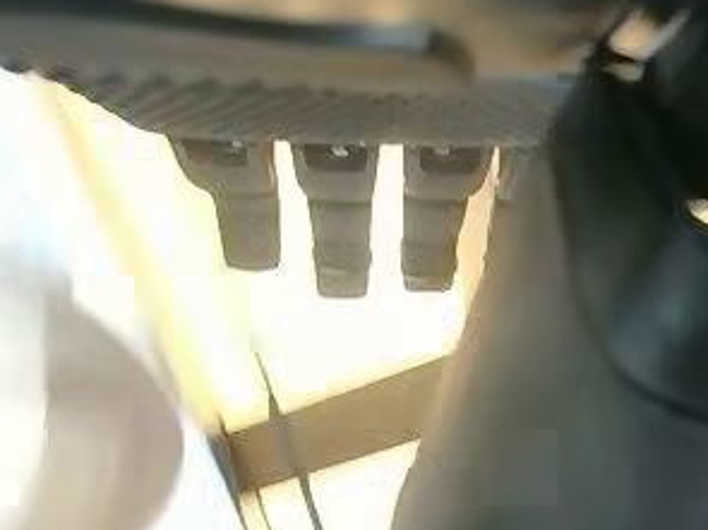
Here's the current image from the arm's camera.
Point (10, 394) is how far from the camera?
I'd say 0.253 m.

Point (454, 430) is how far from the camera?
I'd say 0.059 m.

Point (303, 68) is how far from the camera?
I'd say 0.066 m.

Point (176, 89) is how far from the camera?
I'd say 0.074 m.

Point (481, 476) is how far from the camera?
I'd say 0.056 m.

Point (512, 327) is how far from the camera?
I'd say 0.054 m.

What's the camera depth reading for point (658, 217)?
The camera is 0.047 m from point (658, 217).

